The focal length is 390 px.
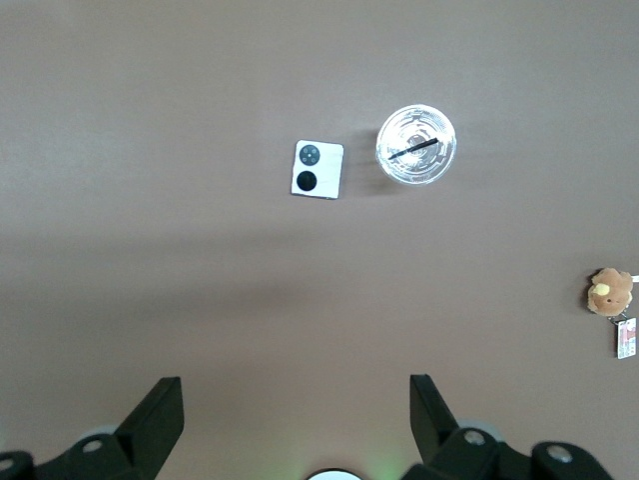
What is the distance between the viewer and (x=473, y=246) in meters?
0.64

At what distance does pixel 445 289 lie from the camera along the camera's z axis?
0.65 metres

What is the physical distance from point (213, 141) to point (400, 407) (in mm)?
560

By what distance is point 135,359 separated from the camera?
26.86 inches

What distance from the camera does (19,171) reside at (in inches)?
24.55

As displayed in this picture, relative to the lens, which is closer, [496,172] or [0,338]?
[496,172]

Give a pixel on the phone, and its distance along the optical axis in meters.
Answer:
[318,169], 0.608 meters

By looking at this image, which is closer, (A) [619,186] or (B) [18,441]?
(A) [619,186]

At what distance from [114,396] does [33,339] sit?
0.568ft

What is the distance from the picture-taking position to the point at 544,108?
1.950 ft

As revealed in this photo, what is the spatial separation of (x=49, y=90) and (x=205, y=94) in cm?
24.7

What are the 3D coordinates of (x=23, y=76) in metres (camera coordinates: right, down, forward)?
(-0.466, -0.258, 0.599)

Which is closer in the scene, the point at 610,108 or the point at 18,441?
the point at 610,108

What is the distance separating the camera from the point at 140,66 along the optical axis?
0.59 m

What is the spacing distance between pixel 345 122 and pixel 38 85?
19.14 inches

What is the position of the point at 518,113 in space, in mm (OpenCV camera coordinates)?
(306, -199, 596)

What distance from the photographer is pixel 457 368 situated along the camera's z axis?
26.59 inches

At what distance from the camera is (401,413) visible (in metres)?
0.69
